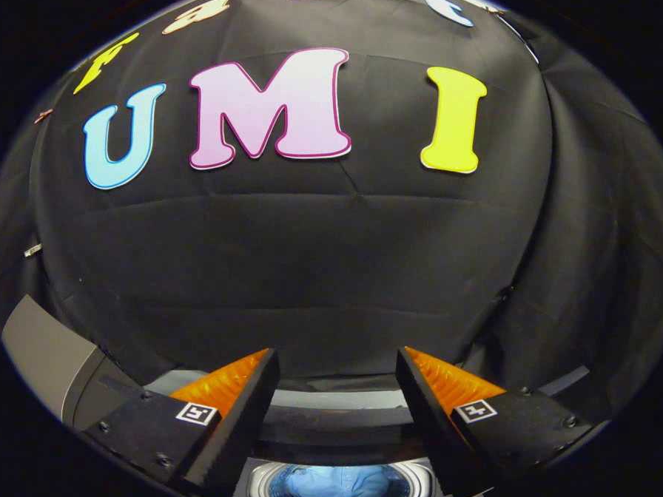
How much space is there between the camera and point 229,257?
1.852 ft

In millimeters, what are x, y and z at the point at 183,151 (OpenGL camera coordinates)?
(-350, 262, -435)

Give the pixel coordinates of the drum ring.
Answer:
(260,490)

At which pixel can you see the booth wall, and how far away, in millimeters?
(334,279), 596 millimeters

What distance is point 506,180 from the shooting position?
18.51 inches

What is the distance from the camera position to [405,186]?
1.614ft

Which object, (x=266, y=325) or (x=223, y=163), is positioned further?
(x=266, y=325)

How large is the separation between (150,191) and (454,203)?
0.77 metres

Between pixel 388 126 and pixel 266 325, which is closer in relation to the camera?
pixel 388 126

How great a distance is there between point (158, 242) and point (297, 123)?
508 millimetres

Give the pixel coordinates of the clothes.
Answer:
(334,487)

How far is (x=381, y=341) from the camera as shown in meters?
0.68

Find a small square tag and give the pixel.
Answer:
[197, 413]

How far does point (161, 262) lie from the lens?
1.851 ft

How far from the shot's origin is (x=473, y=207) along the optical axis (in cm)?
51.0

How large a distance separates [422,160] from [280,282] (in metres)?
0.48

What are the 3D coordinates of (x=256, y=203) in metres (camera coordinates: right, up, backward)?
(-0.168, 0.117, -0.505)

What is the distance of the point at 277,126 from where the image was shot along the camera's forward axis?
42.5 cm

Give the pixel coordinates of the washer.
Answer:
(49,353)

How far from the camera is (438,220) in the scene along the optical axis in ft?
1.73

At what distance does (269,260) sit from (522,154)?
0.75 m
